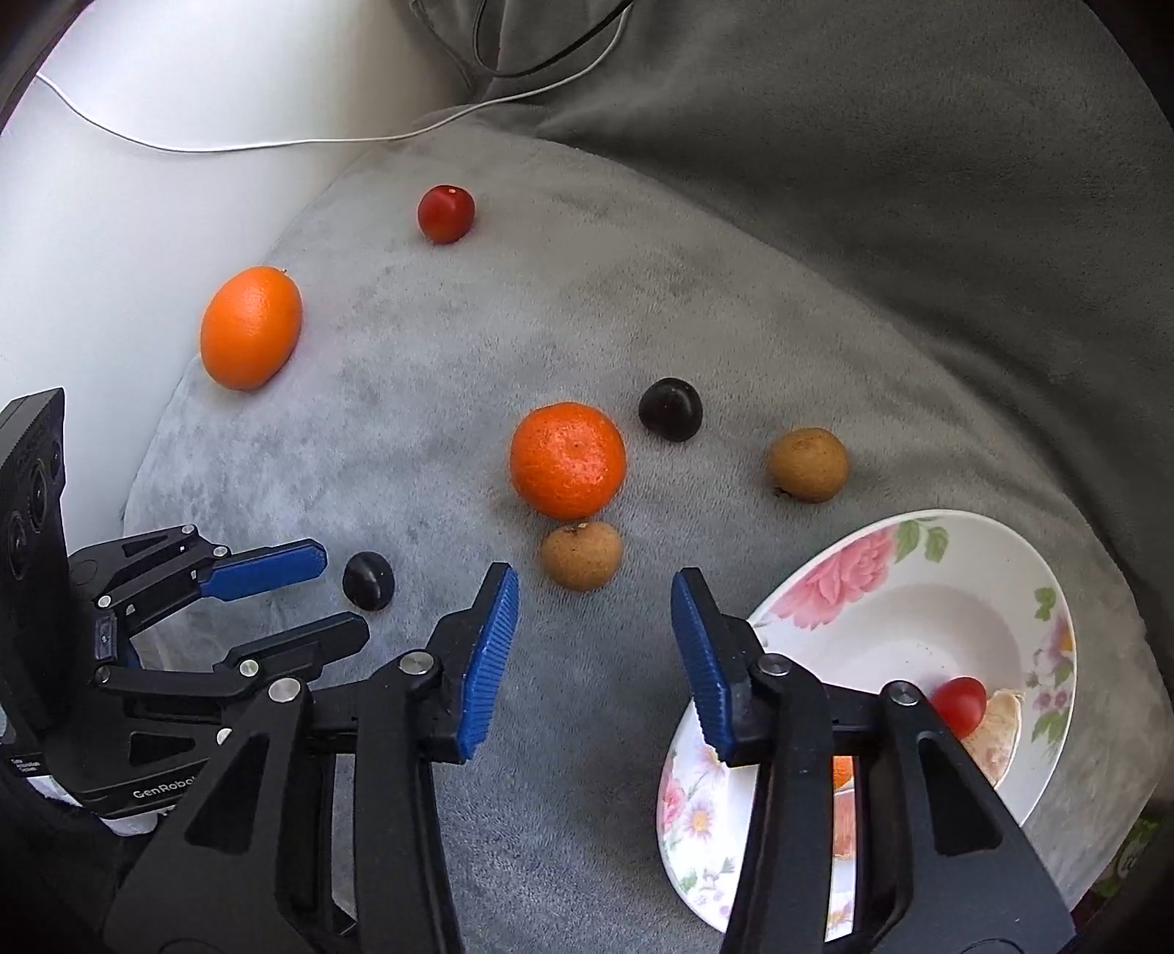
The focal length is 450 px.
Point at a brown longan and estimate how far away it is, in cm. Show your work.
Pixel: (580, 555)
Edge pixels: (541, 564), (622, 551)
Size in pixels = √((622 − 541)² + (564 − 551)²) = 82 px
Actual size ≈ 2.9 cm
Depth = focal length × actual size ÷ size in pixels = 450 × 2.9 ÷ 82 = 15.9 cm
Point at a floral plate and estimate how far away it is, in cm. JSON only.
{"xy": [917, 608], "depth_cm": 12.6}
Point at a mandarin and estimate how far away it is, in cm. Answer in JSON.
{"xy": [567, 459], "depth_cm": 14.5}
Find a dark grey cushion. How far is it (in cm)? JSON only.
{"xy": [844, 183], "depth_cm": 14.8}
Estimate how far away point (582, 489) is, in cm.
14.6
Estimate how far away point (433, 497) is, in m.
0.184
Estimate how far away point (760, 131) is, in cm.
15.0
